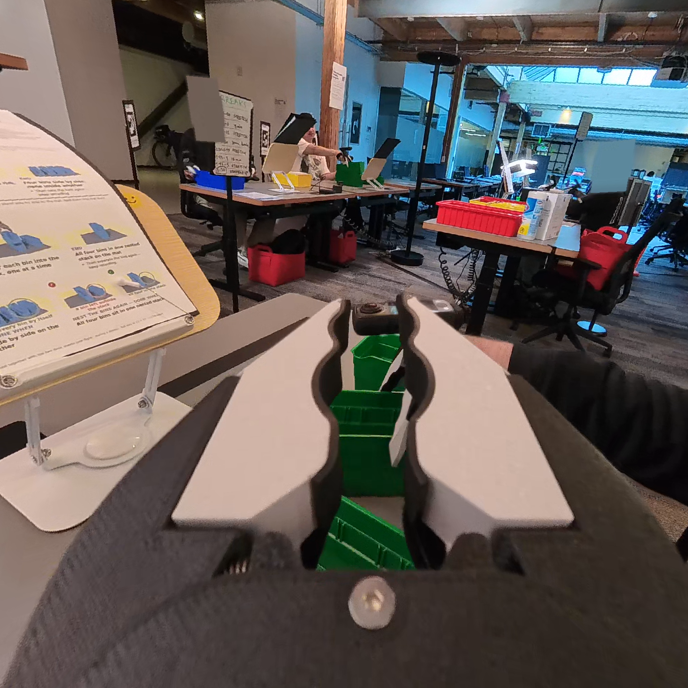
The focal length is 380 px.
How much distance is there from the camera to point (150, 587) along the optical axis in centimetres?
5.7

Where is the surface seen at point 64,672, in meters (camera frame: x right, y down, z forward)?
(-0.034, 0.040, 0.050)

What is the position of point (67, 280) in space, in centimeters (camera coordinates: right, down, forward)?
(-31.0, -7.3, 46.3)

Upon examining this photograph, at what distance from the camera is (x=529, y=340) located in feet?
7.780

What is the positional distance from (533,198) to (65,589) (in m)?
2.005

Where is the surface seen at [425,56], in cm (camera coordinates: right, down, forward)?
(75.6, -254.8, 327.8)

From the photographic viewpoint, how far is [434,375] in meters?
0.092

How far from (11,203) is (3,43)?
454.8 centimetres

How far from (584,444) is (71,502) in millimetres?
558

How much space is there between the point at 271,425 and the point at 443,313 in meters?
0.206

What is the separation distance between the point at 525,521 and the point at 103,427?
0.637 meters

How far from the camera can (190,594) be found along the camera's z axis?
52 mm

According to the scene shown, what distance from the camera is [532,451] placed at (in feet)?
0.234

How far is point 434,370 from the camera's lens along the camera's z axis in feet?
0.308

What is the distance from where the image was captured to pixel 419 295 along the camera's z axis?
3.094 m

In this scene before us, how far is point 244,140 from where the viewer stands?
179.0 centimetres

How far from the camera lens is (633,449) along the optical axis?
34.0 cm

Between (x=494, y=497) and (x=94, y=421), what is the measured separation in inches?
25.84
